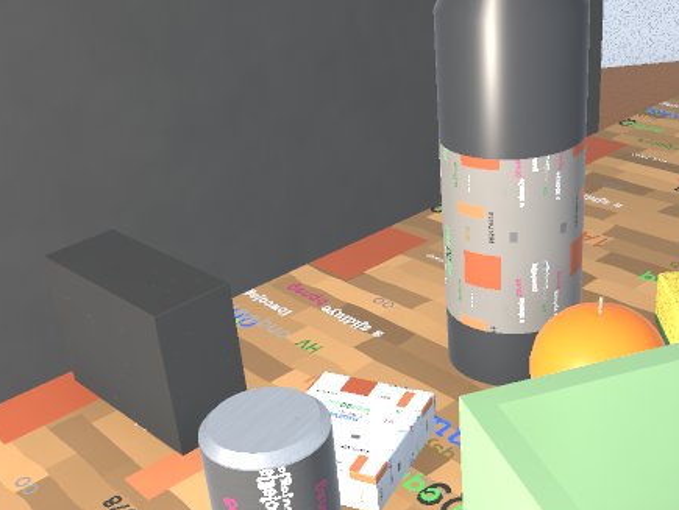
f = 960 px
- Which one is closer up, the box at x=147, y=334 or the spot at x=384, y=367?
- the box at x=147, y=334
- Please tell me whether the spot at x=284, y=217 or the spot at x=593, y=283 is farther from the camera.
- the spot at x=284, y=217
- Guess how far the spot at x=556, y=194 is from the lens.
- 561 mm
- farther from camera: the spot at x=551, y=468 or the spot at x=565, y=225?
- the spot at x=565, y=225
- Distance of the spot at x=656, y=340 from the lens?
- 537 mm
